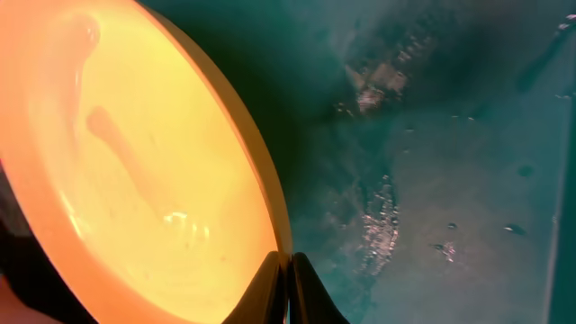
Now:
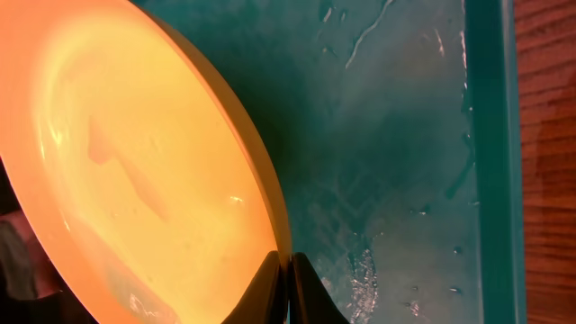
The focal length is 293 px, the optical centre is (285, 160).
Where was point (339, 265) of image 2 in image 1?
[347, 197]
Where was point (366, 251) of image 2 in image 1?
[384, 177]
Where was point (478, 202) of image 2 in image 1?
[575, 94]
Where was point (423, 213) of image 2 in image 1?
[472, 119]
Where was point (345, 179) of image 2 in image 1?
[354, 73]
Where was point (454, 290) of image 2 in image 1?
[511, 229]
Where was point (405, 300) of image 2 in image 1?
[436, 241]
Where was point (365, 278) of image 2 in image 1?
[382, 213]
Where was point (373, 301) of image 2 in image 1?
[391, 243]
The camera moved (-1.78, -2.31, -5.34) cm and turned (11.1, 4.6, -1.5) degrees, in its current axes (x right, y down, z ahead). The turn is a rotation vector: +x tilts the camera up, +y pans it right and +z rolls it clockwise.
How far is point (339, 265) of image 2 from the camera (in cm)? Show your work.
Same point in image 1: (347, 197)
Lens distortion: small
Corrected for the turn = (347, 197) rotated by (-11.1, -4.6, 1.5) degrees = (323, 257)
Shift in x = 323 − 339 = -16 px
Pixels from centre = 323 − 285 = 38 px
Depth = (focal length × move right − pixels from centre × move ahead) ÷ shift = (293 × (-1.78) − 38 × (-5.34)) ÷ (-16) = (-521.54 − (-202.92)) ÷ (-16) = -318.62 ÷ (-16) = 19.9 cm
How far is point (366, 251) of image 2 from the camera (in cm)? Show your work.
Same point in image 1: (384, 177)
Lens distortion: small
Corrected for the turn = (384, 177) rotated by (-11.1, -4.6, 1.5) degrees = (360, 237)
Shift in y = 237 − 251 = -14 px
Pixels from centre = 237 − 160 = 77 px
Depth = (focal length × move down − pixels from centre × move ahead) ÷ shift = (293 × (-2.31) − 77 × (-5.34)) ÷ (-14) = (-676.83 − (-411.18)) ÷ (-14) = -265.65 ÷ (-14) = 19.0 cm
